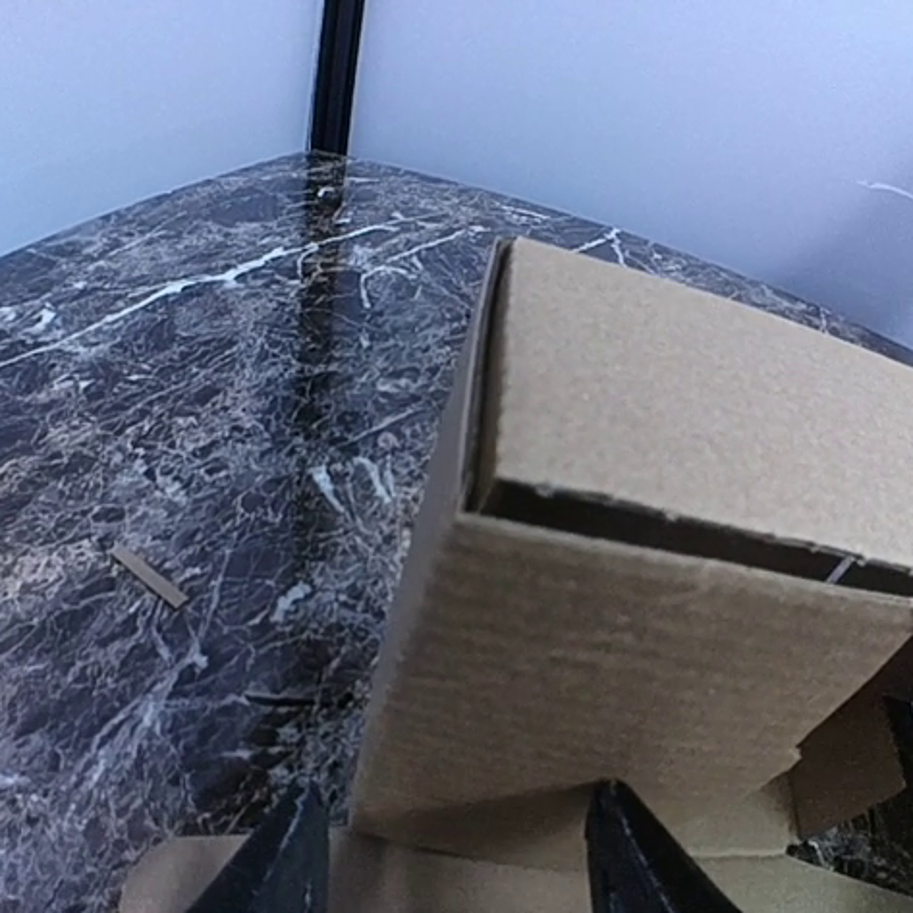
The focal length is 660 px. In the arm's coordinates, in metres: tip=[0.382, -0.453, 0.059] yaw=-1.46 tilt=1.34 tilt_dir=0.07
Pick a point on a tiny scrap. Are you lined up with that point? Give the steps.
Tiny scrap: pixel (128, 558)
Spot straight below the gripper: (465, 817)
Error right in the image ≈ -0.091 m
Error up in the image ≈ 0.082 m
Image right, in the arm's axes = (cos(yaw), sin(yaw)) = (cos(-1.46), sin(-1.46)) = (0.111, -0.994)
Image up, in the arm's axes = (-sin(yaw), cos(yaw)) = (0.994, 0.111)
Move = error right * image right + error up * image up = -0.091 * (0.111, -0.994) + 0.082 * (0.994, 0.111) = (0.071, 0.100) m
Target = tip + move = (0.382, -0.453) + (0.071, 0.100) = (0.453, -0.353) m
Distance to move = sqrt(0.071^2 + 0.100^2) = 0.123 m
Lined up (within 0.02 m)? 0.123 >= 0.02, so no
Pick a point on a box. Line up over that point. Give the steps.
Box: pixel (711, 529)
Spot straight below the gripper: (465, 817)
Error right in the image ≈ 0.016 m
Error up in the image ≈ 0.004 m
Image right, in the arm's axes = (cos(yaw), sin(yaw)) = (cos(-1.46), sin(-1.46)) = (0.111, -0.994)
Image up, in the arm's axes = (-sin(yaw), cos(yaw)) = (0.994, 0.111)
Move = error right * image right + error up * image up = 0.016 * (0.111, -0.994) + 0.004 * (0.994, 0.111) = (0.006, -0.015) m
Target = tip + move = (0.382, -0.453) + (0.006, -0.015) = (0.388, -0.468) m
Distance to move = sqrt(0.006^2 + (-0.015)^2) = 0.016 m
Lined up to begin with (within 0.02 m)? 0.016 < 0.02, so yes
